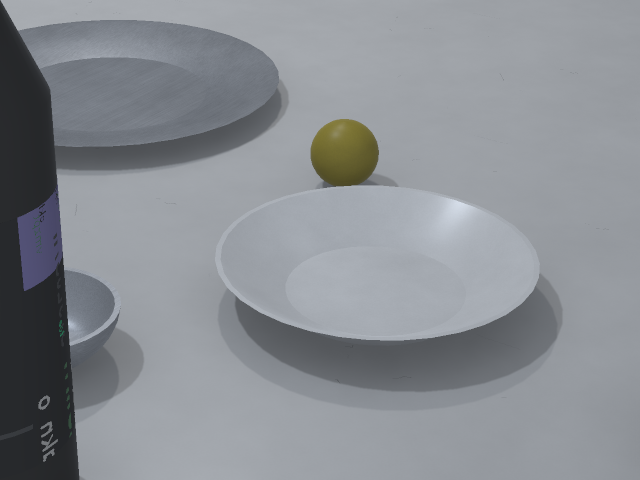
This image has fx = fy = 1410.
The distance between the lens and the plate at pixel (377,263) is 787 mm.
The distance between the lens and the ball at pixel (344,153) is 856 mm.
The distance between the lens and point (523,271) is 747 mm.
